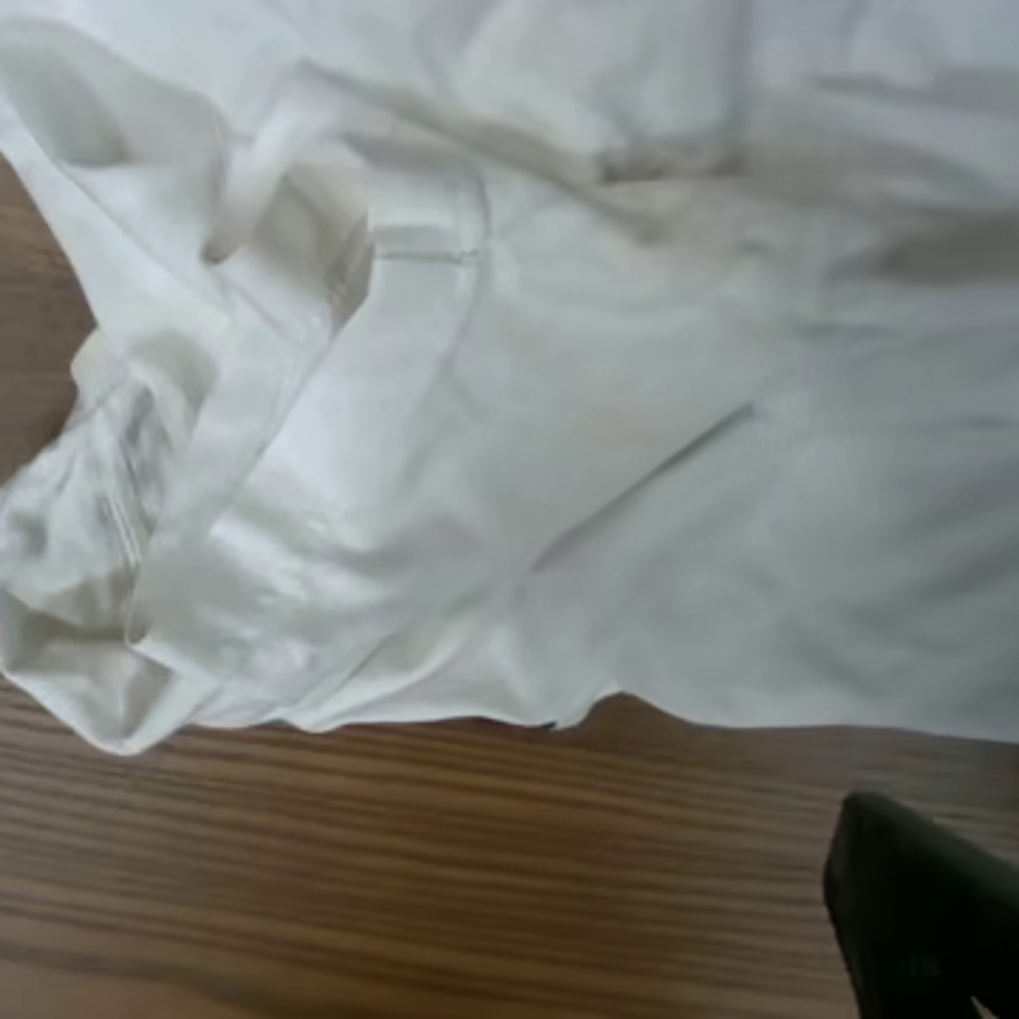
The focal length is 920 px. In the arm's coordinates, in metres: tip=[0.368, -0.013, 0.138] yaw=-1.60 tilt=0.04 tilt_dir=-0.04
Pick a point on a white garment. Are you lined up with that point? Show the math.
White garment: pixel (878, 236)
Where the gripper would land: (388, 466)
Error right in the picture ≈ 0.118 m
Error up in the picture ≈ 0.041 m
Picture right, in the arm's axes = (cos(yaw), sin(yaw)) = (cos(-1.60), sin(-1.60)) = (-0.029, -1.000)
Picture up, in the arm's axes = (-sin(yaw), cos(yaw)) = (1.000, -0.029)
Move = error right * picture right + error up * picture up = 0.118 * (-0.029, -1.000) + 0.041 * (1.000, -0.029) = (0.038, -0.119) m
Goal = tip + move = (0.368, -0.013) + (0.038, -0.119) = (0.406, -0.132) m
Length of the move = sqrt(0.038^2 + (-0.119)^2) = 0.125 m
Lined up (within 0.02 m)? 0.125 >= 0.02, so no
